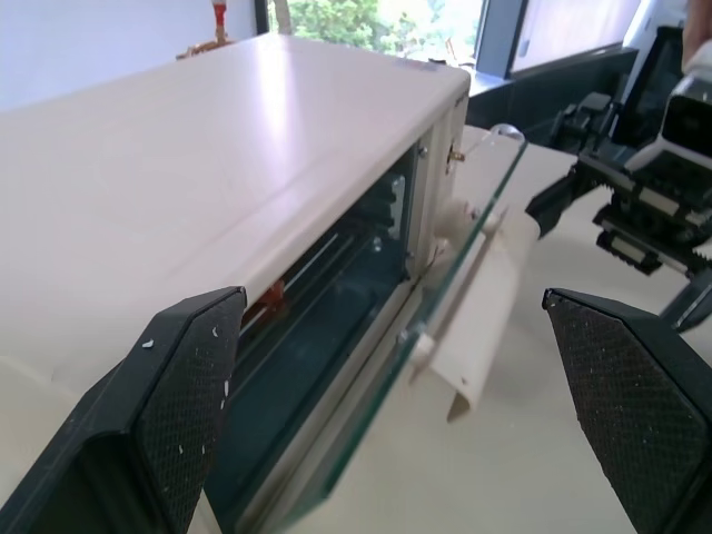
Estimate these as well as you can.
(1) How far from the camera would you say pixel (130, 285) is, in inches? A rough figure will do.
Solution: Approximately 5 in.
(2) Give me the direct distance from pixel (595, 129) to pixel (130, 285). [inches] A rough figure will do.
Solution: Just about 47 in.
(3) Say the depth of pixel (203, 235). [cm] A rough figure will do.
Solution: I'd estimate 15 cm.
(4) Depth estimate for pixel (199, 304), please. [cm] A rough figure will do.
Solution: 9 cm, roughly.
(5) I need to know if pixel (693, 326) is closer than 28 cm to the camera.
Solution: yes
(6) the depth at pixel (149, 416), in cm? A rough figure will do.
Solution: Looks like 6 cm.
